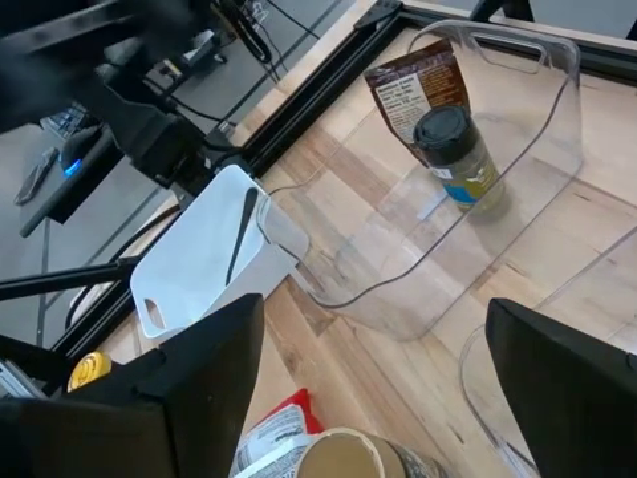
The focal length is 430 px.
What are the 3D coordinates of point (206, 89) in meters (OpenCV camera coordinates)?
(-0.727, -0.973, 2.841)

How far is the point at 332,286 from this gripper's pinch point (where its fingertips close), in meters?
0.34

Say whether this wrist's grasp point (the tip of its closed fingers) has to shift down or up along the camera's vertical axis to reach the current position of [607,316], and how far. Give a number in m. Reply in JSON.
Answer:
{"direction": "down", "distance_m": 0.034}

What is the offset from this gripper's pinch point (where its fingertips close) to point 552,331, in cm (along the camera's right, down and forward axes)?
(3.0, -0.1, -2.7)

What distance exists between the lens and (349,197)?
0.50 metres

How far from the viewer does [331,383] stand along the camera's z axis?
391 millimetres

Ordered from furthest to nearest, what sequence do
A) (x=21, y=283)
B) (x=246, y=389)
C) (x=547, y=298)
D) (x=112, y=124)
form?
(x=21, y=283) → (x=112, y=124) → (x=547, y=298) → (x=246, y=389)

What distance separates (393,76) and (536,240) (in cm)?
18.3

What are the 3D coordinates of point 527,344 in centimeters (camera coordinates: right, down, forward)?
(4.2, 2.1, 8.5)

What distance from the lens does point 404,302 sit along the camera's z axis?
38.9cm

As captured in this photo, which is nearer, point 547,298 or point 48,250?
point 547,298

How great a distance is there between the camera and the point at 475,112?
0.45 m

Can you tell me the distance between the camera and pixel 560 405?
7.4cm

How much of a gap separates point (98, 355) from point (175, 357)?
17.46 inches

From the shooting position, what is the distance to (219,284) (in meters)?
0.56

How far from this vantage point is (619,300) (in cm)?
28.5

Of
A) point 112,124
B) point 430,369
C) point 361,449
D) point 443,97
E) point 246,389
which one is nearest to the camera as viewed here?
point 246,389

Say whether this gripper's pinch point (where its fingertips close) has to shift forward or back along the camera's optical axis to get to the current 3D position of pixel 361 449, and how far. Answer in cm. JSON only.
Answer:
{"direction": "forward", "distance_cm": 11.9}

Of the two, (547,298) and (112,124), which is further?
(112,124)

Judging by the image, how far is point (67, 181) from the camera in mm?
1094

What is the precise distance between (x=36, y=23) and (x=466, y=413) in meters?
0.36

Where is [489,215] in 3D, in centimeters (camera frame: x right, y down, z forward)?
(15.3, -2.1, 37.9)

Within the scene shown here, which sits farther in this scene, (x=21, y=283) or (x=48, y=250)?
(x=48, y=250)

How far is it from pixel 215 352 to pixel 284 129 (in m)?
0.59

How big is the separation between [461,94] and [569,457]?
0.34 metres

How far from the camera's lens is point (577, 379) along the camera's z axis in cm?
7.0

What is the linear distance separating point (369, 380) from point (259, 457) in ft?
0.36
